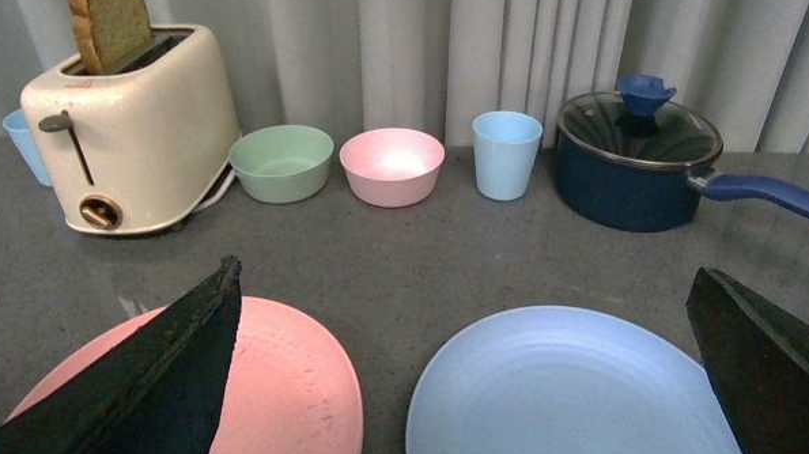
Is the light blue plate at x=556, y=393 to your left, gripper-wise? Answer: no
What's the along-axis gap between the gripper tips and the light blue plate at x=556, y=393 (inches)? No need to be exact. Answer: 7 inches
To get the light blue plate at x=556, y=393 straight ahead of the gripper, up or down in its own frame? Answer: down
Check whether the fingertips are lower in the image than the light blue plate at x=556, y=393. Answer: no
